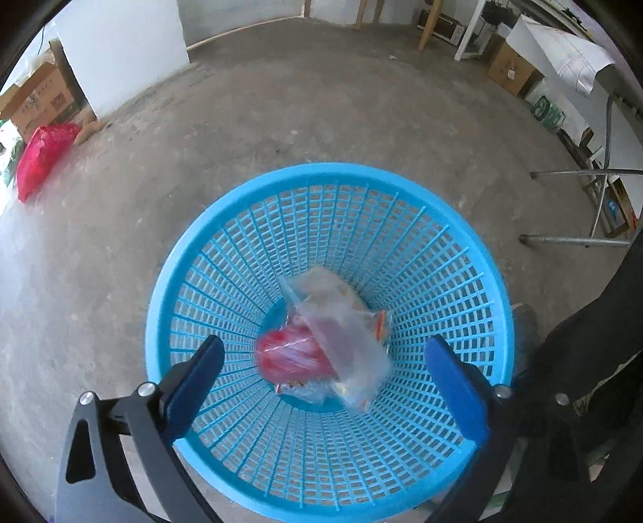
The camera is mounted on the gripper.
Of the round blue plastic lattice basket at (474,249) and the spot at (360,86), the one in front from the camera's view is the round blue plastic lattice basket at (474,249).
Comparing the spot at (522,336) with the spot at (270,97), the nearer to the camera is the spot at (522,336).
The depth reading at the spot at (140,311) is three hundred thirty-three millimetres.
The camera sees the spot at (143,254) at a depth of three hundred sixty-four millimetres.
